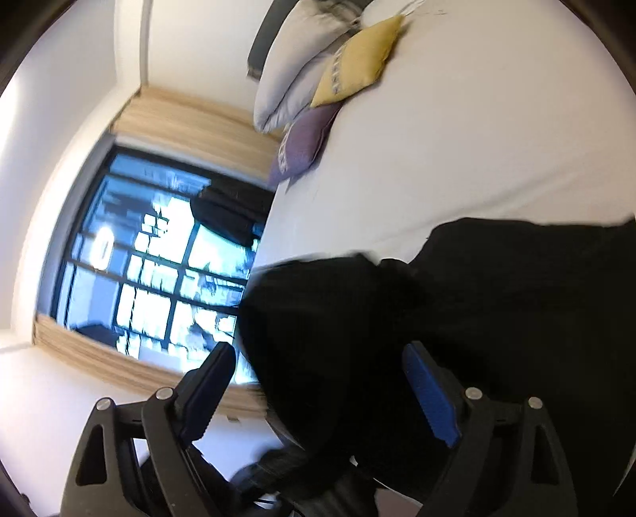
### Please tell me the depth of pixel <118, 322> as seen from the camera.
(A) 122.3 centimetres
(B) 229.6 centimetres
(B)

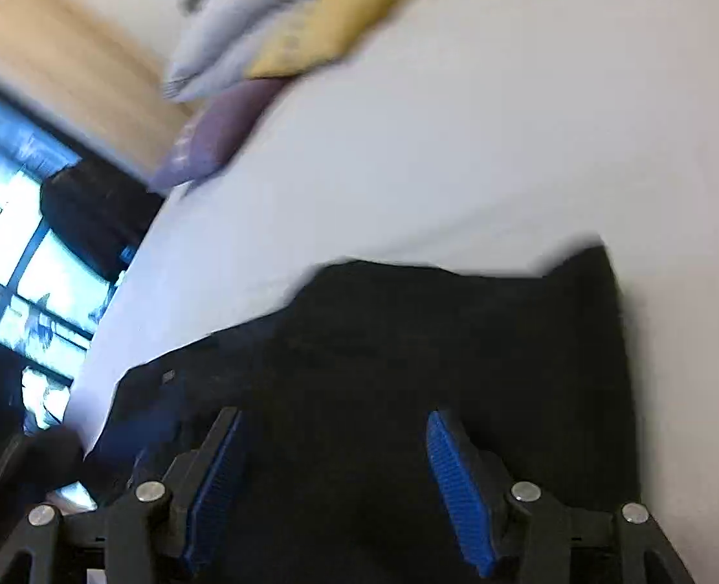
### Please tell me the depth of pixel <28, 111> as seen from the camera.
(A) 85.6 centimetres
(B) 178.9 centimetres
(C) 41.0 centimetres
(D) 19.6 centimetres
(B)

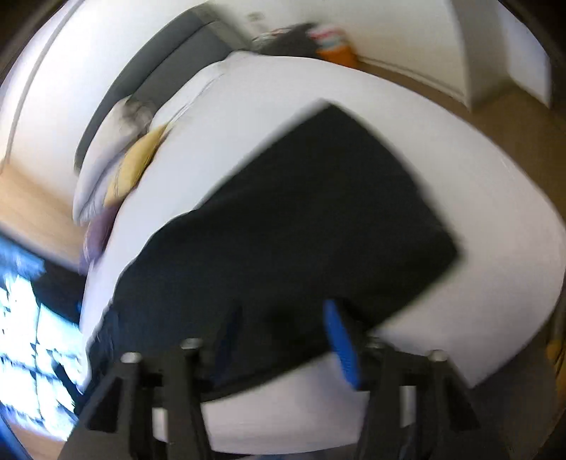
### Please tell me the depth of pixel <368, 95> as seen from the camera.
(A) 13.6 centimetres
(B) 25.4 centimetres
(B)

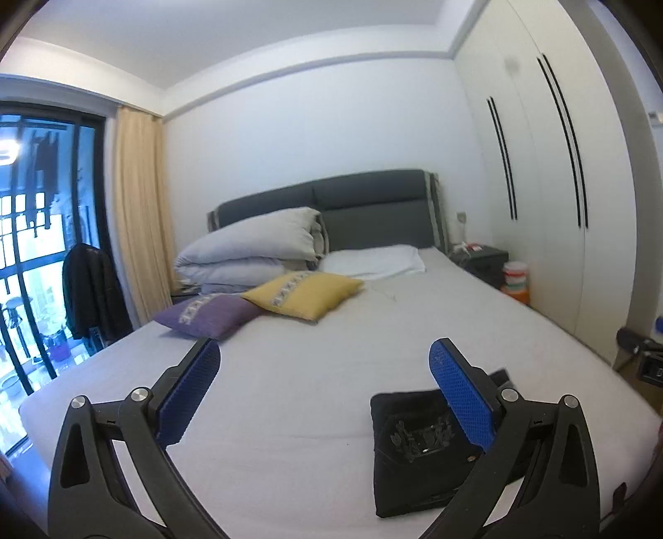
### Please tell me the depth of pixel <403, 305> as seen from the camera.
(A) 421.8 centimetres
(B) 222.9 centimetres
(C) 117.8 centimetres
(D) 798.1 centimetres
(C)

